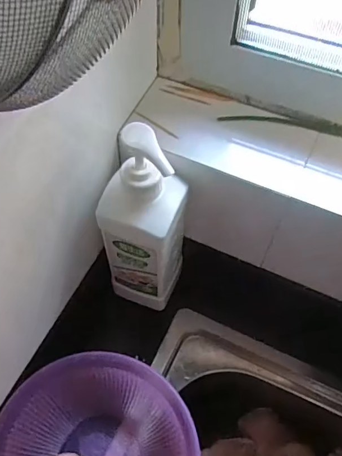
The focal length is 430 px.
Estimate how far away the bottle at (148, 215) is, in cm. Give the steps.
Endpoints: (148, 124), (133, 301)
True size: about 19.7 cm
Size in pixels = sqrt((148 - 133)^2 + (301 - 124)^2) = 178 px
Depth = focal length * true size / size in pixels = 430 * 19.7 / 178 = 47.6 cm
